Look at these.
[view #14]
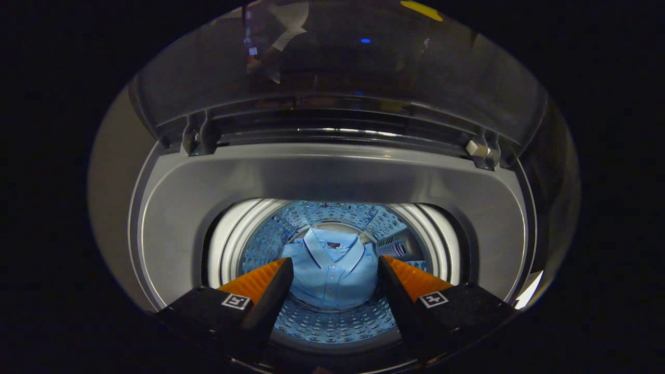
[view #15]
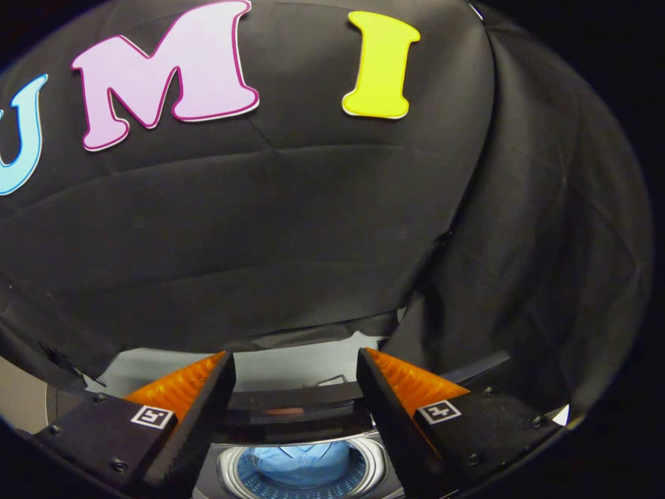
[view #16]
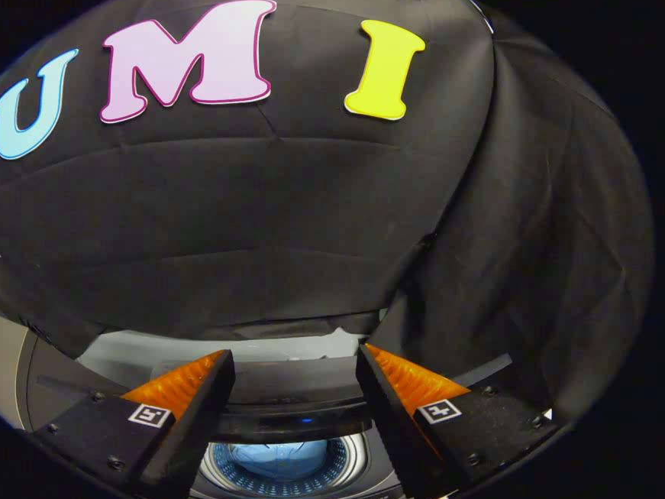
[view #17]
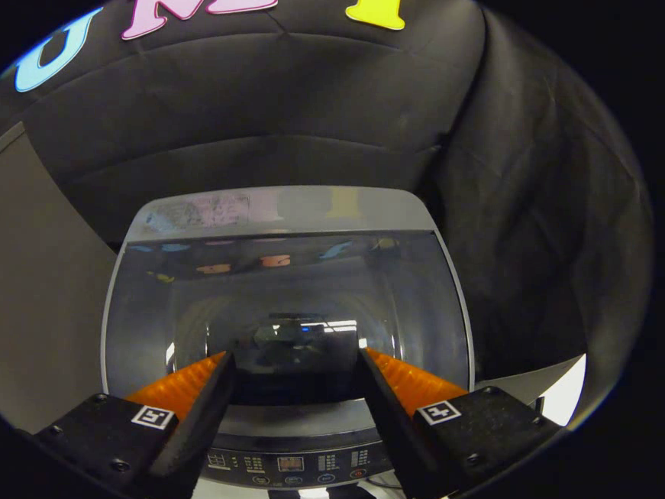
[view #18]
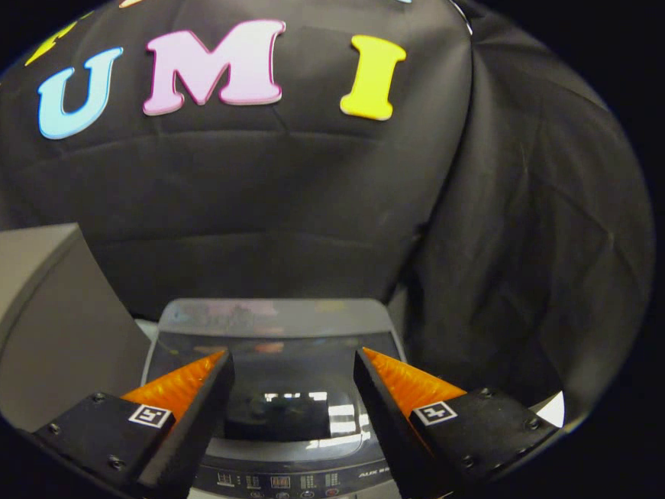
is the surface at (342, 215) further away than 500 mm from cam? yep
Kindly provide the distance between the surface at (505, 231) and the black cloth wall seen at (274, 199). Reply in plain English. The estimated distance from the black cloth wall seen at (274, 199) to the surface at (505, 231) is 673 mm.
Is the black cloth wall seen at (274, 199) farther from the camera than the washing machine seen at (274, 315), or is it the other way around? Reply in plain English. Comparing how far the black cloth wall seen at (274, 199) and the washing machine seen at (274, 315) are from the camera, the farther is the black cloth wall.
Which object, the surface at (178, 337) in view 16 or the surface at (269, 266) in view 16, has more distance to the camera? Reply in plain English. Comparing how far the surface at (178, 337) in view 16 and the surface at (269, 266) in view 16 are from the camera, the farther is the surface at (178, 337) in view 16.
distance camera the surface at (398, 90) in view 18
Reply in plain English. The picture puts the surface at (398, 90) in view 18 at a depth of 545 mm.
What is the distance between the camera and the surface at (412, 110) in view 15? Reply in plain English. The surface at (412, 110) in view 15 lies at roughly 439 mm from the camera.
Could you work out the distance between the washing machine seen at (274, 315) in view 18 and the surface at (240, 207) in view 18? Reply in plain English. The washing machine seen at (274, 315) in view 18 and the surface at (240, 207) in view 18 sit about 427 mm from each other.
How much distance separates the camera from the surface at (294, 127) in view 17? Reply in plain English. Measured from the camera, the surface at (294, 127) in view 17 is 578 mm away.
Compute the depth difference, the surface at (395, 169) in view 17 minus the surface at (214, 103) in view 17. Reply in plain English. The front-to-back separation from the surface at (214, 103) in view 17 back to the surface at (395, 169) in view 17 is 349 mm.
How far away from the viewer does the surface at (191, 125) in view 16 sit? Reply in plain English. Seen from the camera, the surface at (191, 125) in view 16 lies at a depth of 370 mm.
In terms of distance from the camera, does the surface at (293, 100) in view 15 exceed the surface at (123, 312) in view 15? nope
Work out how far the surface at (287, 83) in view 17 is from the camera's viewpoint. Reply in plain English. The estimated depth of the surface at (287, 83) in view 17 from the camera is 460 mm.
